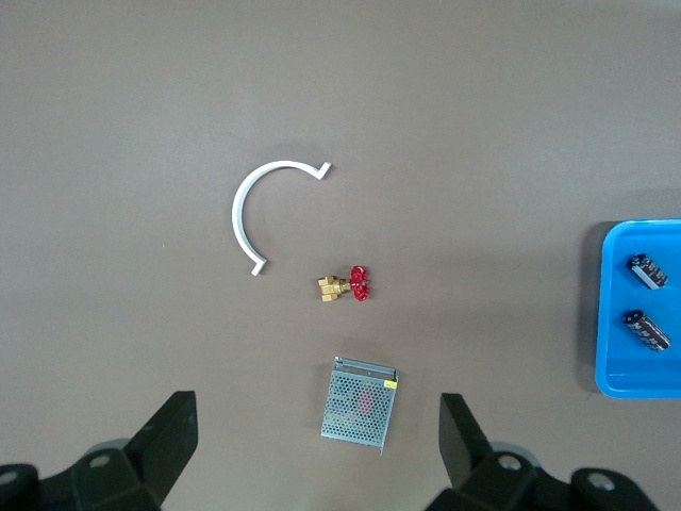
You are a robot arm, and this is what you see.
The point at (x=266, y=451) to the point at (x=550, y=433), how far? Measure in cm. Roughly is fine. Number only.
46

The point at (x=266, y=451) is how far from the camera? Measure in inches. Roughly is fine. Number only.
27

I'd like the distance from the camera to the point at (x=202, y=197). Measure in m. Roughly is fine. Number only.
0.63

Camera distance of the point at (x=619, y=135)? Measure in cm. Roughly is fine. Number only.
58

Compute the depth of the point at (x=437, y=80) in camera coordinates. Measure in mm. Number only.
587

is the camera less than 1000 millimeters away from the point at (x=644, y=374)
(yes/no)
yes

